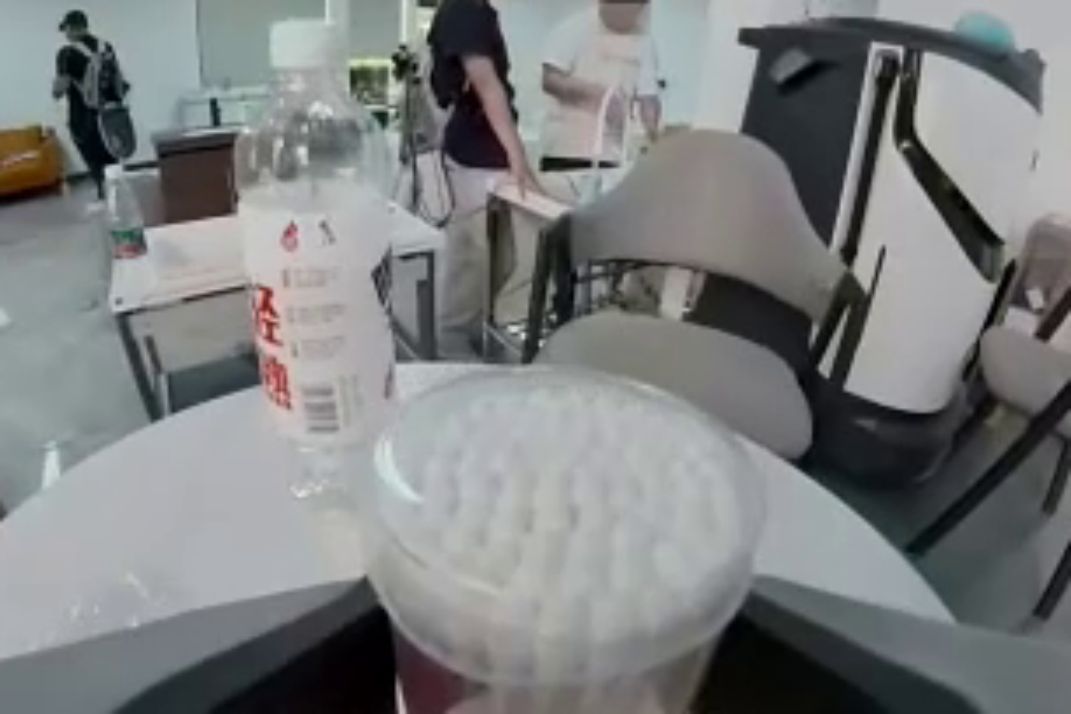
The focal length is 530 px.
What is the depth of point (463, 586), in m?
0.071
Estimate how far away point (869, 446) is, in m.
1.133
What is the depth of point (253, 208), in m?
0.182
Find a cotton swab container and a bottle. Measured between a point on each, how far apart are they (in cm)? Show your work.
Cotton swab container: at (561, 530), depth ~ 7.8 cm
Bottle: at (313, 152), depth ~ 18.3 cm
Difference in the image plane ~ 13.1 cm
Depth difference = 18.3 - 7.8 = 10.5 cm
Distance = sqrt(difference in the image plane**2 + depth difference**2) = sqrt(13.1**2 + 10.5**2) = 16.8 cm
